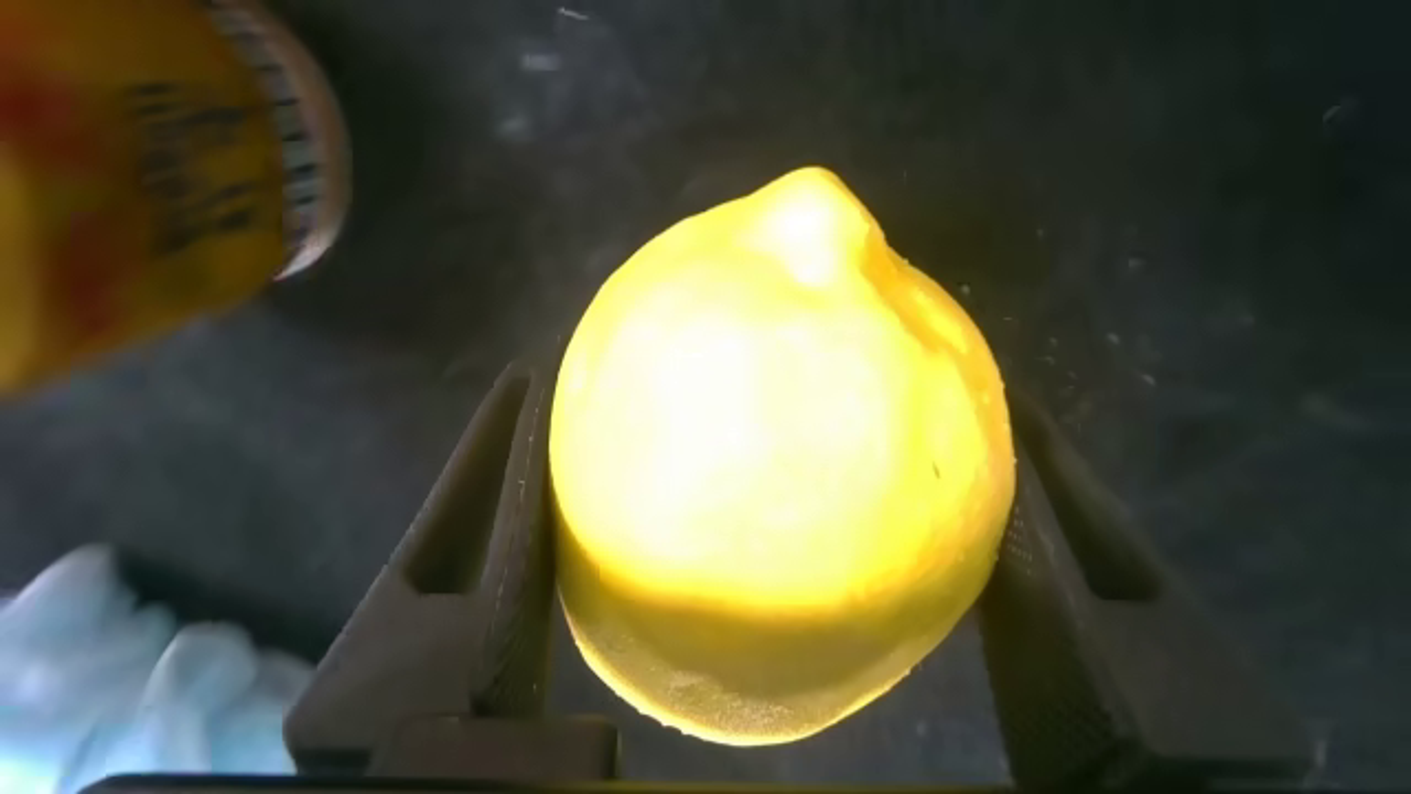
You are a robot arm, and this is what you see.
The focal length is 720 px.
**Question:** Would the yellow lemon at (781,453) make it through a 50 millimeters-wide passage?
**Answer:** no

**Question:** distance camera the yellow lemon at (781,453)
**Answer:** around 83 millimeters

